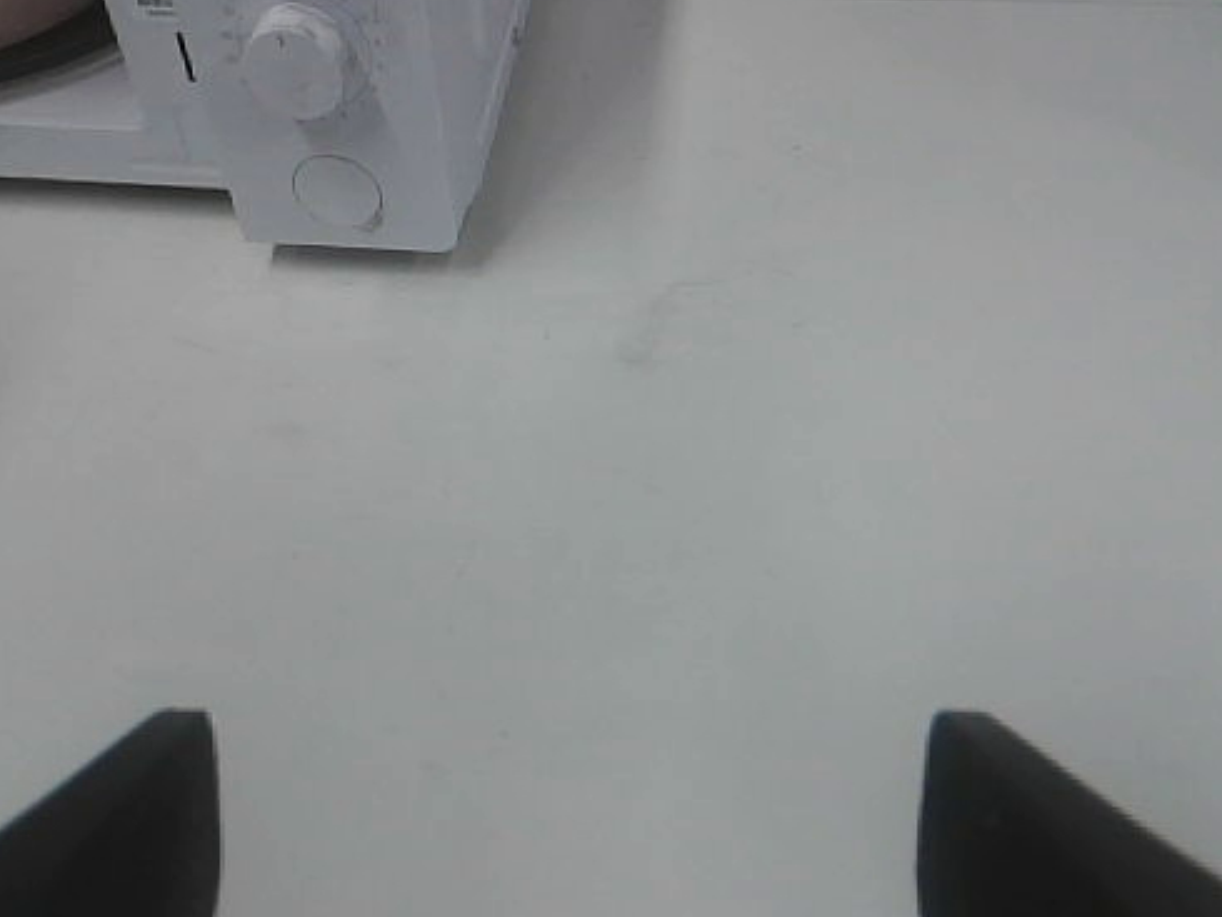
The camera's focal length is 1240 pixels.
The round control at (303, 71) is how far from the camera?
The z-distance from the camera to the round control at (303, 71) is 17.6 inches.
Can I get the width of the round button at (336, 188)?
To fit around the round button at (336, 188), the fingers should spread 1.4 inches.
